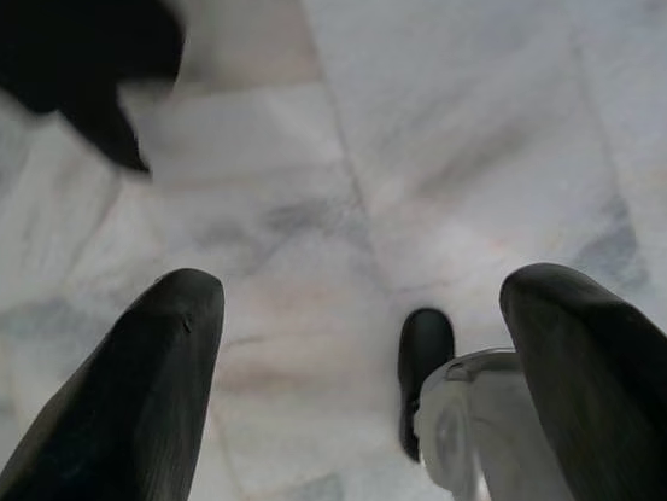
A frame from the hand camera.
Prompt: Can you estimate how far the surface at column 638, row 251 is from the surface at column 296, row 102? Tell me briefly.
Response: Close to 18.9 inches.

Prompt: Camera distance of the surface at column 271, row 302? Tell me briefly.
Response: Depth: 25.6 inches.

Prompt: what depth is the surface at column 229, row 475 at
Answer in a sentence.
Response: The surface at column 229, row 475 sits about 25.4 inches away.

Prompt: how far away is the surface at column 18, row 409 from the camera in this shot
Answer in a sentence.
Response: Its depth is about 26.8 inches.

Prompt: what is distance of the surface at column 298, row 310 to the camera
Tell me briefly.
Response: Estimated at 25.5 inches.

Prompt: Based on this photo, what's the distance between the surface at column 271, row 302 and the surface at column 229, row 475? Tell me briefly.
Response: ~9.2 inches

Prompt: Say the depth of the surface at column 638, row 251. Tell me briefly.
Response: Roughly 24.5 inches from the viewpoint.

